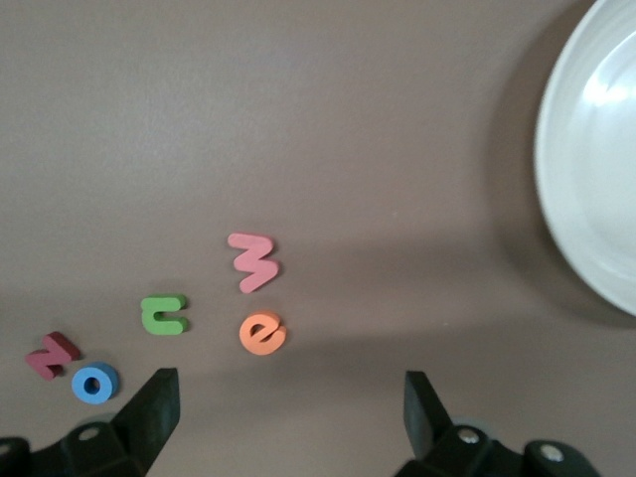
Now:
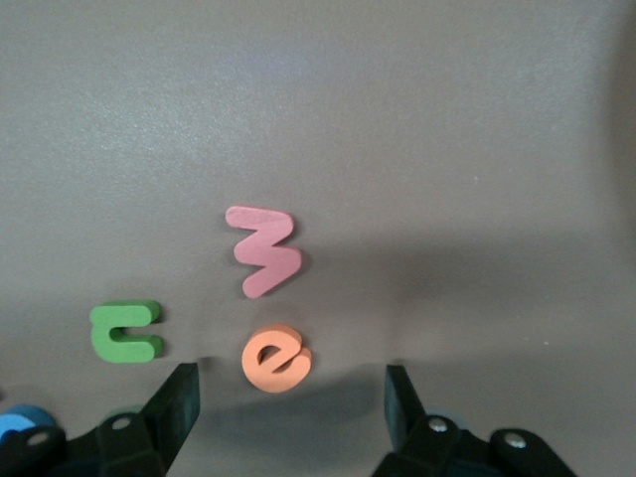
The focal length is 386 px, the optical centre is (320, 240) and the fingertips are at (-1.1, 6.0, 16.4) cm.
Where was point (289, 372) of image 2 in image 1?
[270, 341]
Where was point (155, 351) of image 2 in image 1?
[183, 327]
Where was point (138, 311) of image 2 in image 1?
[172, 301]
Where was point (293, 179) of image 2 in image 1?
[272, 214]
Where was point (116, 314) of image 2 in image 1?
[157, 303]
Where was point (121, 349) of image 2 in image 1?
[161, 326]
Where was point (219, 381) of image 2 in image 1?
[225, 346]
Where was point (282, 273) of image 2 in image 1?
[266, 277]
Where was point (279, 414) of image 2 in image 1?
[265, 369]
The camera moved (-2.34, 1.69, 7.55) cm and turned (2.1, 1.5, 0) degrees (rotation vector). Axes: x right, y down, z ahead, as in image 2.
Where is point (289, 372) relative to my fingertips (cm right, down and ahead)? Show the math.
In image 1: (270, 341)
Lens distortion: small
With the camera's turn undone = (270, 341) rotated by (-2.1, -1.5, 0) degrees = (259, 357)
Shift in x = 259 - 289 = -30 px
Pixels from centre = 259 - 320 = -61 px
Depth = (focal length * move right - pixels from centre * move ahead) / shift = (386 * (-2.34) - (-61) * 7.55) / (-30) = (-903.24 - (-460.55)) / (-30) = -442.69 / (-30) = 14.8 cm
Right of the camera = (x - centre x) * depth / focal length = (289 - 320) * 14.8 / 386 = -1.2 cm
Down from the camera = (y - centre y) * depth / focal length = (372 - 240) * 14.8 / 386 = 5.1 cm
From the fingertips = (right, down, depth) - fingertips = (-1.2, 5.1, 14.8) - (-1.1, 6.0, 16.4) = (-0.1, -0.9, -1.6) cm
Would closing now pinch that exact spot? maybe
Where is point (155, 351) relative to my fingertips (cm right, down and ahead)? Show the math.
In image 1: (183, 327)
Lens distortion: small
With the camera's turn undone = (183, 327) rotated by (-2.1, -1.5, 0) degrees = (170, 343)
Shift in x = 170 - 155 = 15 px
Pixels from centre = 170 - 320 = -150 px
Depth = (focal length * move right - pixels from centre * move ahead) / shift = (386 * (-2.34) - (-150) * 7.55) / 15 = (-903.24 - (-1132.5)) / 15 = 229.26 / 15 = 15.3 cm
Right of the camera = (x - centre x) * depth / focal length = (155 - 320) * 15.3 / 386 = -6.5 cm
Down from the camera = (y - centre y) * depth / focal length = (351 - 240) * 15.3 / 386 = 4.4 cm
From the fingertips = (right, down, depth) - fingertips = (-6.5, 4.4, 15.3) - (-1.1, 6.0, 16.4) = (-5.4, -1.6, -1.1) cm
Would closing now pinch that exact spot? no
